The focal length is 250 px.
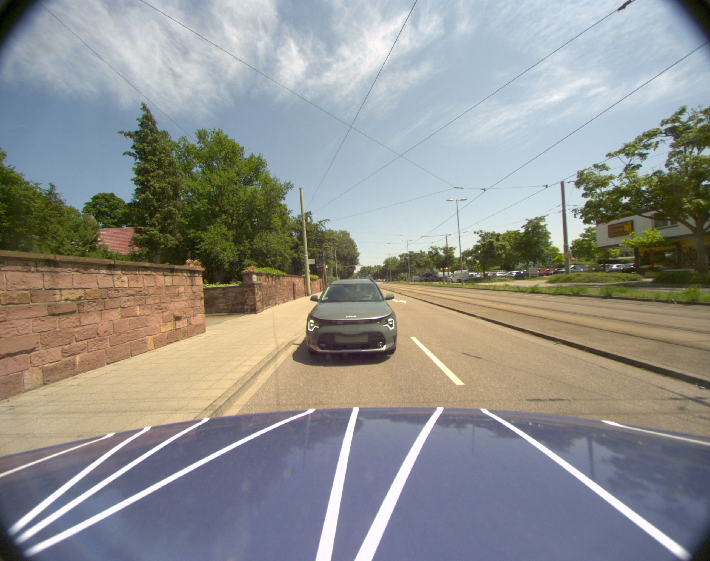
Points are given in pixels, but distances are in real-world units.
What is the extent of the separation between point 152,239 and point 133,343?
33.6 feet

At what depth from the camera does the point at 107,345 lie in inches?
181

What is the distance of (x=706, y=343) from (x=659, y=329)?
123 cm

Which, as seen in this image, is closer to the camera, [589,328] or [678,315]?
[589,328]

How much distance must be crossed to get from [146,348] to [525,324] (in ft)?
33.4

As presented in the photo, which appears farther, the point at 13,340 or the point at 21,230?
the point at 21,230

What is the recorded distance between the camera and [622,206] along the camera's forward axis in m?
18.2

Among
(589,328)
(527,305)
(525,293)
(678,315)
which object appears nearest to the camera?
(589,328)

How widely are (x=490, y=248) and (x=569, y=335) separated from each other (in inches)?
1532

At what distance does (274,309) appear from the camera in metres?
14.4

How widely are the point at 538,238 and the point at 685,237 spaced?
54.9 ft

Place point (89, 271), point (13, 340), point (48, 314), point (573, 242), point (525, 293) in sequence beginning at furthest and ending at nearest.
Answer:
point (573, 242) > point (525, 293) > point (89, 271) > point (48, 314) > point (13, 340)

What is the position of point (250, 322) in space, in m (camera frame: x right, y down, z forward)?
(-4.52, 1.66, 10.62)

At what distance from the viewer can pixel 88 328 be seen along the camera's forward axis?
432 cm

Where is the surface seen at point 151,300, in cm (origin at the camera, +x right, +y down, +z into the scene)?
(-467, 39, 570)

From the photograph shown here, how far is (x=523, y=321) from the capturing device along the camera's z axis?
27.2 ft

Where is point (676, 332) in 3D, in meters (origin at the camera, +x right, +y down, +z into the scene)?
(7.57, 1.17, 5.89)

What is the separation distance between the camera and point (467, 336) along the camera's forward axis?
7072 mm

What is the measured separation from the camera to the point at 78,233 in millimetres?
19420

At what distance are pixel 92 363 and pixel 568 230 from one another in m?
34.7

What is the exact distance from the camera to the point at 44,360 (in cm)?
370

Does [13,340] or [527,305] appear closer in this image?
[13,340]

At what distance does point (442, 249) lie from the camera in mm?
62947
